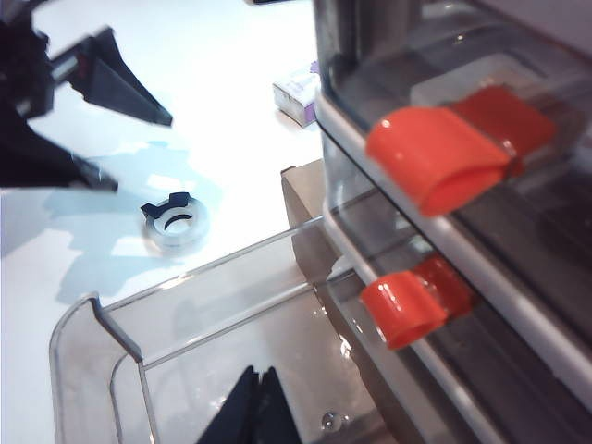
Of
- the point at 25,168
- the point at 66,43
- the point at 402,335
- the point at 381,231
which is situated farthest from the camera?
the point at 66,43

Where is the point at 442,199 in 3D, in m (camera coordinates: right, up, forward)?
(0.022, 0.003, 0.066)

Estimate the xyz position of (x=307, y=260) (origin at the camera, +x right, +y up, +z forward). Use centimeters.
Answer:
(0.4, -2.6, 27.8)

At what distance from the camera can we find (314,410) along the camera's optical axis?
0.815 feet

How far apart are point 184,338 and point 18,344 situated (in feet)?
0.39

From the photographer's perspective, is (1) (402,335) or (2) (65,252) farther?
(2) (65,252)

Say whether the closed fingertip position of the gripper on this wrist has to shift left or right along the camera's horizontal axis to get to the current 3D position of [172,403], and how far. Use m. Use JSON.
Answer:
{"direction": "left", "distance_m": 0.070}

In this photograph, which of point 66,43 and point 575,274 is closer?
point 575,274

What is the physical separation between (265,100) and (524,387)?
1.320 ft

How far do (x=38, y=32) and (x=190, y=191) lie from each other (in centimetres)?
15.9

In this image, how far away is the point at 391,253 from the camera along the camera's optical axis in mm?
131

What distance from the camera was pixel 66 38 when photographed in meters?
0.59

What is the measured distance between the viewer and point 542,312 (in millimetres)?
74

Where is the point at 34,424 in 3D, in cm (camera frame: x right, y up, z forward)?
(-16.4, -12.5, 25.8)

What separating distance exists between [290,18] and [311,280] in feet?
1.35

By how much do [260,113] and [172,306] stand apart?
226 mm

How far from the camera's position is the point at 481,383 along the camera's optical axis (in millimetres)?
107

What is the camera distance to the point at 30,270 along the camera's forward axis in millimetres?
335

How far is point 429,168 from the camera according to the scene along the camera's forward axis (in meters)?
0.06

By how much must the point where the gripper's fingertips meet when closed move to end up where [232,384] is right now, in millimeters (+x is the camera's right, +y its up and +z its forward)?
(-34, -65, 167)

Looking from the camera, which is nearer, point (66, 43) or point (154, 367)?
point (154, 367)

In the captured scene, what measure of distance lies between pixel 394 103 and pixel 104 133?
0.42m

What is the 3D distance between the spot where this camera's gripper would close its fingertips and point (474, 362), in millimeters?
55

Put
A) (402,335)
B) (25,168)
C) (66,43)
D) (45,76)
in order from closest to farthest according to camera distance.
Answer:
(402,335), (25,168), (45,76), (66,43)

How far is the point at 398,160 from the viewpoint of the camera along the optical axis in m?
0.07

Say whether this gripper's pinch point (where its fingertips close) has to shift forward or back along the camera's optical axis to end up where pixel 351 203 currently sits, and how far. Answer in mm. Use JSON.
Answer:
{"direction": "forward", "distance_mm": 48}

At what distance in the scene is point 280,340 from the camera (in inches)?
10.93
